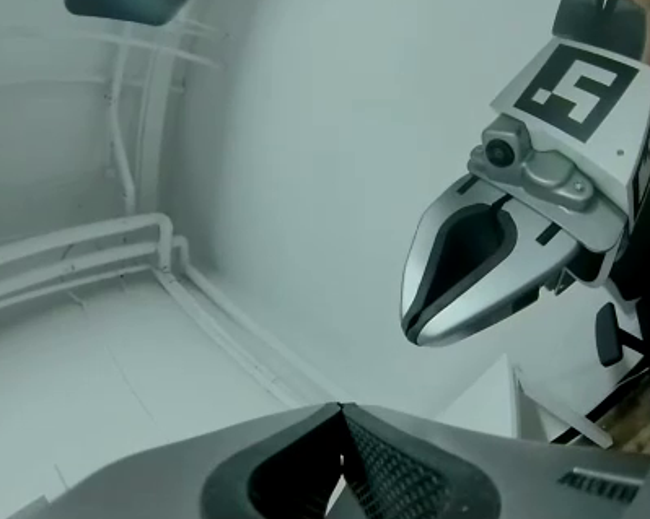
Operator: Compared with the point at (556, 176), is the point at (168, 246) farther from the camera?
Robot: yes
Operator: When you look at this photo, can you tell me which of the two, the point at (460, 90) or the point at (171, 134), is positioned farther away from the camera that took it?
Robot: point at (171, 134)
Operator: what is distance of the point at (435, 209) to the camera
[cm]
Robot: 16.7
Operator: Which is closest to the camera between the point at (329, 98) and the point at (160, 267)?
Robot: point at (329, 98)
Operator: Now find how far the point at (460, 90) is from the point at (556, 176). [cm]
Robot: 106.4
